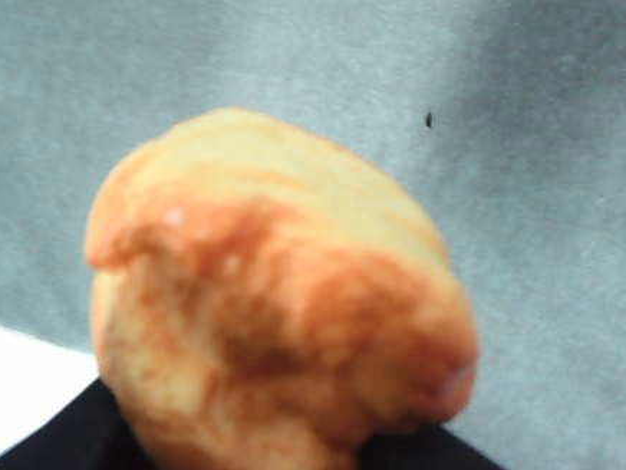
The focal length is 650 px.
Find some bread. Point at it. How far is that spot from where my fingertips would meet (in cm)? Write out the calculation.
Where the fingertips would meet: at (240, 349), depth: about 12.3 cm
Bread: at (274, 311), depth: about 7.3 cm
Ahead = object depth - fingertip depth = 7.3 - 12.3 = -5.0 cm
Right of the fingertips: about 0.3 cm
Down from the fingertips: about -1.6 cm
Straight-line distance = sqrt(ahead^2 + right^2 + down^2) = sqrt((-5.0)^2 + 0.3^2 + (-1.6)^2) = 5.3 cm
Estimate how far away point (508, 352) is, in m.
0.24
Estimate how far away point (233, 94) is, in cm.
26.6
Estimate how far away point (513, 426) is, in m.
0.24
